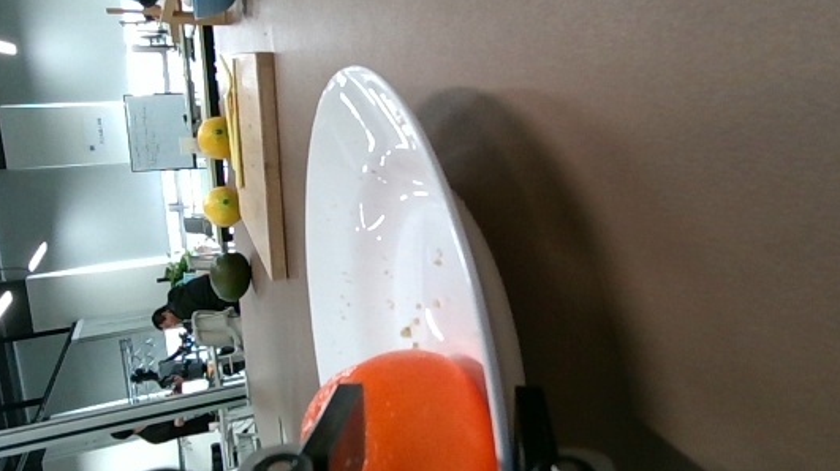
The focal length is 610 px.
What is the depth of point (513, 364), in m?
0.15
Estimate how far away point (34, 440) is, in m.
1.25
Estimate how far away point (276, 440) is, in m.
0.94
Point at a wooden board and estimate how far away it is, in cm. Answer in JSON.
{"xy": [260, 192], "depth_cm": 66.1}
